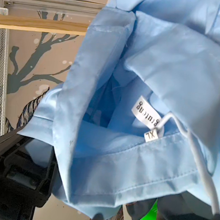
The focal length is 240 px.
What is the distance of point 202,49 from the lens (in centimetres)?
11.8

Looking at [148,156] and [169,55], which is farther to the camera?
[148,156]

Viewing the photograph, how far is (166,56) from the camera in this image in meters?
0.132

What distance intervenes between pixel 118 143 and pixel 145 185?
3.6 centimetres

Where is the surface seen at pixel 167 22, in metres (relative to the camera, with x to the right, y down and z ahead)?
(0.041, -0.057, 0.158)

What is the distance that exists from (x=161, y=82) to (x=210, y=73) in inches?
1.05

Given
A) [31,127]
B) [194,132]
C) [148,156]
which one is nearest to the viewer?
[194,132]

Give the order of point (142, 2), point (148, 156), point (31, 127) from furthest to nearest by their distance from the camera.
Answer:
1. point (31, 127)
2. point (142, 2)
3. point (148, 156)

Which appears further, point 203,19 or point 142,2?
point 142,2

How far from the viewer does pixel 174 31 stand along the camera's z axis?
0.137 metres

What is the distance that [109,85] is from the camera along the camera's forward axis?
20.2cm

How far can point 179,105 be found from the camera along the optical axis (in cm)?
11.7

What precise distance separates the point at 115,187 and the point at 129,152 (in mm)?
24

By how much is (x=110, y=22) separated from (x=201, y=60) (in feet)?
0.348

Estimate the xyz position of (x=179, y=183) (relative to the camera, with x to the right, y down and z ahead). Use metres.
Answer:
(0.043, 0.041, 0.142)

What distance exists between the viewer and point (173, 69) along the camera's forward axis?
0.126m

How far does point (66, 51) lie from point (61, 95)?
2.444ft

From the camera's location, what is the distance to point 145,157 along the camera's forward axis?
16.1cm

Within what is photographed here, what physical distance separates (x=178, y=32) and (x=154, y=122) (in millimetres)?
60

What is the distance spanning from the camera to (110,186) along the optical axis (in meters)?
0.172

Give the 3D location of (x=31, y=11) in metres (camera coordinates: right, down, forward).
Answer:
(-0.271, -0.333, 0.896)

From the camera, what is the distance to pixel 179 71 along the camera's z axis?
0.405ft

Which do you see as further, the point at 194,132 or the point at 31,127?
the point at 31,127
